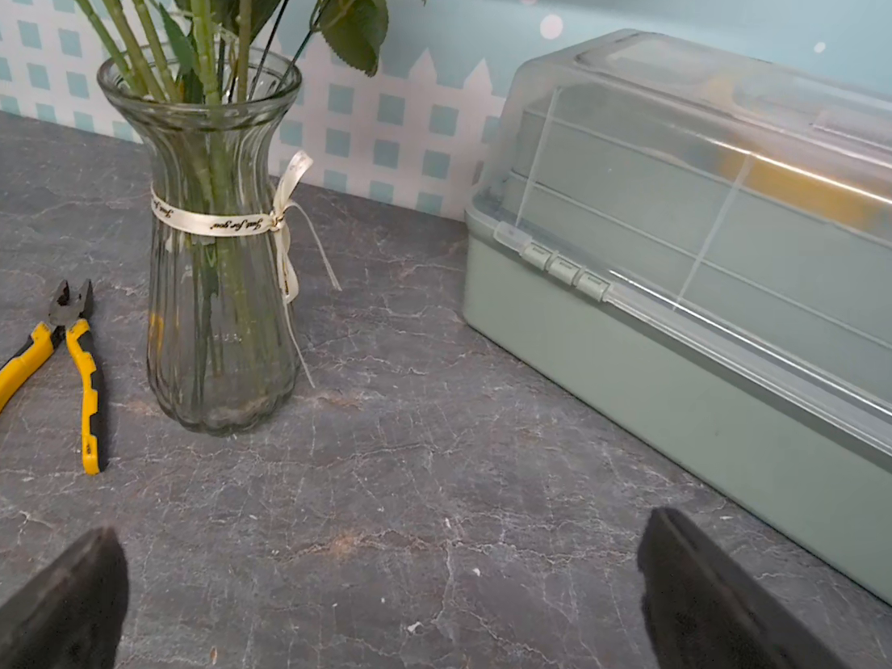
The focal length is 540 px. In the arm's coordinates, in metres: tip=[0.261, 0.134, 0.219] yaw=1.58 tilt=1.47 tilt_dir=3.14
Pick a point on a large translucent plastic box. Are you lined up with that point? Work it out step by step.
Large translucent plastic box: at (826, 294)
Going straight down, the gripper lands: below the image
Gap right in the image ≈ 0.241 m
Gap up in the image ≈ 0.178 m
Image right, in the arm's axes = (cos(yaw), sin(yaw)) = (cos(1.58), sin(1.58)) = (-0.009, 1.000)
Image up, in the arm's axes = (-sin(yaw), cos(yaw)) = (-1.000, -0.009)
Move = gap right × image right + gap up × image up = 0.241 × (-0.009, 1.000) + 0.178 × (-1.000, -0.009) = (-0.180, 0.239) m
Goal = tip + move = (0.261, 0.134) + (-0.180, 0.239) = (0.081, 0.373) m
Length of the move = √((-0.180)² + 0.239²) = 0.299 m
Lined up (within 0.02 m)? 0.299 ≥ 0.02, so no
